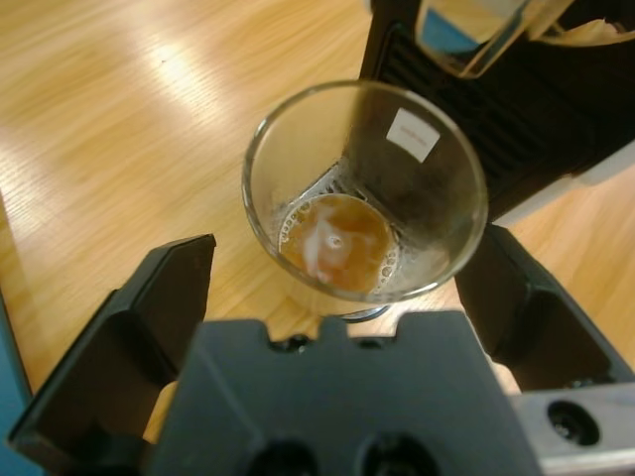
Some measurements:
pixel (572, 127) depth (from camera)	8.3cm.
camera proximity pixel (106, 366) vs pixel (218, 96)	Pixel (106, 366).
pixel (583, 116) to pixel (249, 82) straight line	21.7cm.
closer: pixel (249, 82) or pixel (583, 116)	Pixel (583, 116).
range to pixel (518, 52)	8.1cm.
camera range to pixel (571, 311)	6.6cm.
